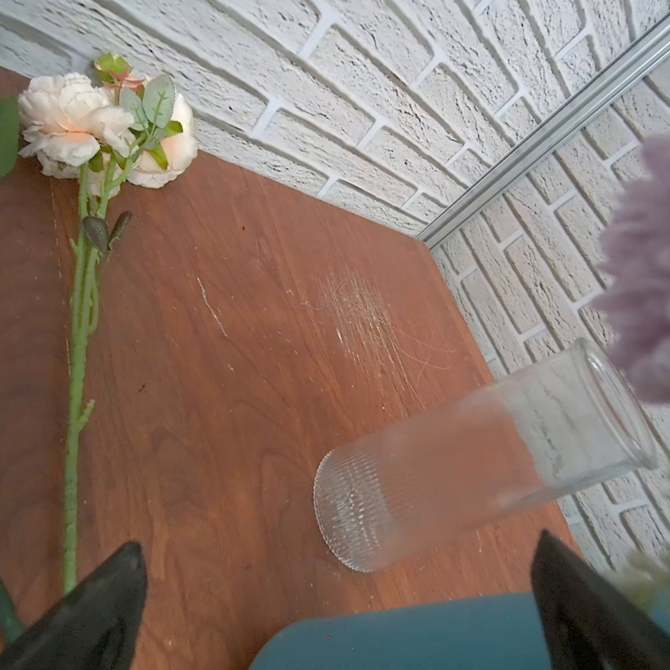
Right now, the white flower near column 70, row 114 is 29.3 cm from the gripper tips.
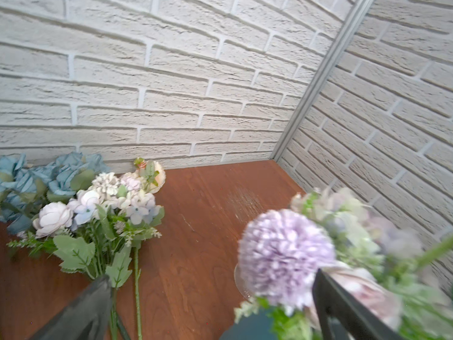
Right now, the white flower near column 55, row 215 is 29.3 cm from the gripper tips.
